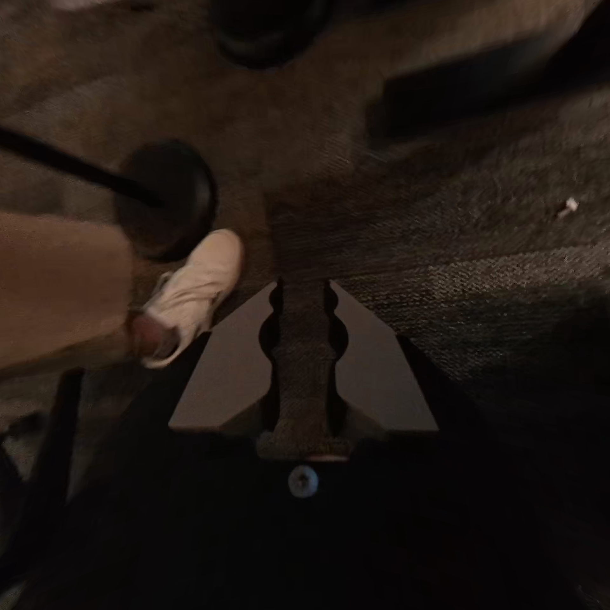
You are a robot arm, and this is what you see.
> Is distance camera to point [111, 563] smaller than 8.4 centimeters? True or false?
true
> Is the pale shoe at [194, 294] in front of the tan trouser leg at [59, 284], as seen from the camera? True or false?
false
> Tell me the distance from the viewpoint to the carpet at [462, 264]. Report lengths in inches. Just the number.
16
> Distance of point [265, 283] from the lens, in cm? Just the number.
50
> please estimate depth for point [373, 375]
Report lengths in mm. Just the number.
77
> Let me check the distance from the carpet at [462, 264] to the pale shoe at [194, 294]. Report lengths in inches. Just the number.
18
